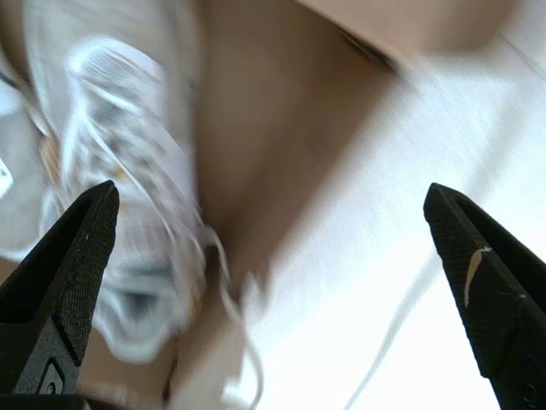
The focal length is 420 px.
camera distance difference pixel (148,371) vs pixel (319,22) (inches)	2.1
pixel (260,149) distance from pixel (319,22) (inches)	3.8
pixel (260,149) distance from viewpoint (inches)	12.7
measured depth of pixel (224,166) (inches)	13.0
